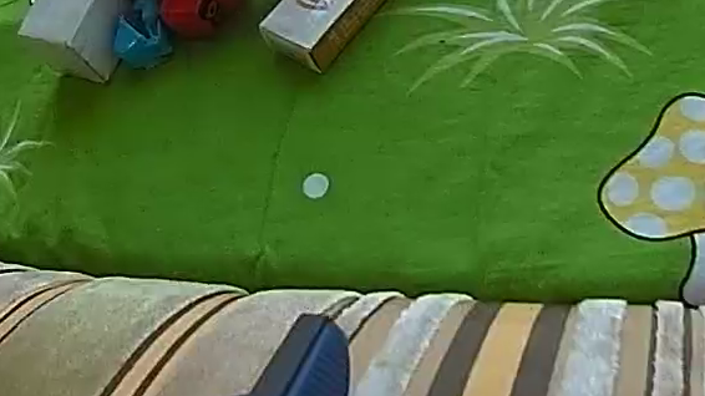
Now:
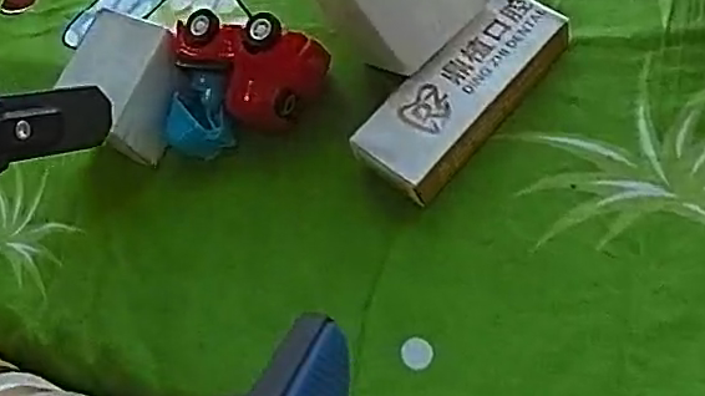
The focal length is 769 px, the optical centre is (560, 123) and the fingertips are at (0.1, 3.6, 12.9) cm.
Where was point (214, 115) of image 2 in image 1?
[152, 27]
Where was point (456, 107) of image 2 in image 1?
out of view
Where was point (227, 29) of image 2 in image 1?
out of view
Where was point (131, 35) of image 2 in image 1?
out of view
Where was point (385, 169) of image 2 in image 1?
[286, 43]
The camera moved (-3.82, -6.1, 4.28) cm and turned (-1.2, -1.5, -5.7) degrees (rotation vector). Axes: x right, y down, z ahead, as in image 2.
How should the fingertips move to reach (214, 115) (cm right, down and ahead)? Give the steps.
Same point in image 1: (152, 27)
Lens distortion: too large to triangulate
Depth by eye ≈ 25.4 cm
Right of the camera ≈ -12.3 cm
Down from the camera ≈ -0.3 cm
From the fingertips = (right, down, depth) − fingertips = (-12.3, -0.3, 25.4) − (0.1, 3.6, 12.9) = (-12.4, -3.9, 12.5) cm
Between the fingers? no
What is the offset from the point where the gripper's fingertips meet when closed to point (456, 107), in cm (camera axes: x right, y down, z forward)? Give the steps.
Same point in image 1: out of view, so can't triangulate
Depth by eye ≈ 24.5 cm
Right of the camera = (x − centre x) × depth ÷ focal length = (456 − 560) × 24.5 ÷ 769 = -3.3 cm
Down from the camera = (y − centre y) × depth ÷ focal length = (107 − 123) × 24.5 ÷ 769 = -0.5 cm
From the fingertips = (right, down, depth) − fingertips = (-3.3, -0.5, 24.5) − (0.1, 3.6, 12.9) = (-3.4, -4.1, 11.6) cm
Between the fingers? no
